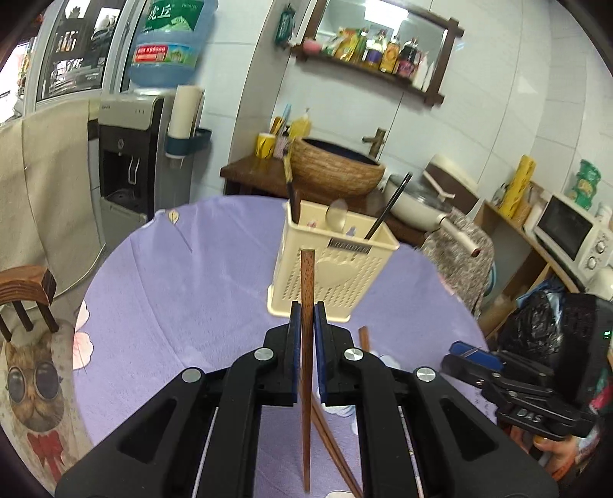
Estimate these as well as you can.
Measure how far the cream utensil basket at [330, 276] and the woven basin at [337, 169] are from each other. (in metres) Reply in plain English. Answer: Measured in 3D, the distance from the cream utensil basket at [330, 276] to the woven basin at [337, 169] is 0.550 m.
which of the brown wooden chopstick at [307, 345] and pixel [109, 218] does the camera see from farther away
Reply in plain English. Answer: Depth comparison of the brown wooden chopstick at [307, 345] and pixel [109, 218]: the farther is pixel [109, 218].
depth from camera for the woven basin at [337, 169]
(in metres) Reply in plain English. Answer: Along the camera's viewing axis, the woven basin at [337, 169] is 0.752 m out.
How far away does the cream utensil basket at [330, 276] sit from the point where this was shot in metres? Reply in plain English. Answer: The camera depth at the cream utensil basket at [330, 276] is 0.296 m.
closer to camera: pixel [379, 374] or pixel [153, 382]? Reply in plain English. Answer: Of pixel [379, 374] and pixel [153, 382], the one in front from the camera's view is pixel [379, 374].
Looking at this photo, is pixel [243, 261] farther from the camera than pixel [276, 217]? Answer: no
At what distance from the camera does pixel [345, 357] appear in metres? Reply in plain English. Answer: Pixel [345, 357] appears at a camera distance of 0.077 m.
